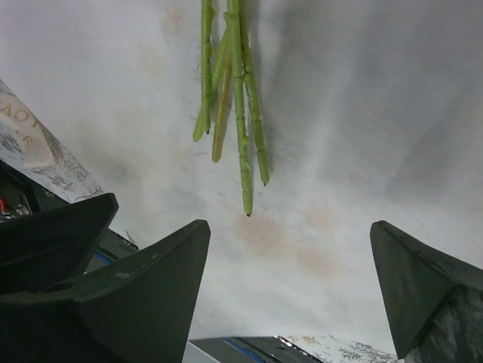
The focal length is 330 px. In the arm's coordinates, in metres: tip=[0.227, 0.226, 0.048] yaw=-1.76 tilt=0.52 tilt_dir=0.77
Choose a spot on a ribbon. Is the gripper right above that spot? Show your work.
Ribbon: pixel (9, 122)
Where the gripper would land: (322, 180)
Gap right in the image ≈ -0.262 m
Gap up in the image ≈ 0.000 m
Image right, in the arm's axes = (cos(yaw), sin(yaw)) = (cos(-1.76), sin(-1.76)) = (-0.188, -0.982)
Image up, in the arm's axes = (-sin(yaw), cos(yaw)) = (0.982, -0.188)
Move = gap right * image right + gap up * image up = -0.262 * (-0.188, -0.982) + 0.000 * (0.982, -0.188) = (0.049, 0.257) m
Goal = tip + move = (0.227, 0.226) + (0.049, 0.257) = (0.276, 0.483) m
Length of the move = sqrt(0.049^2 + 0.257^2) = 0.262 m
Lined up (within 0.02 m)? 0.262 >= 0.02, so no
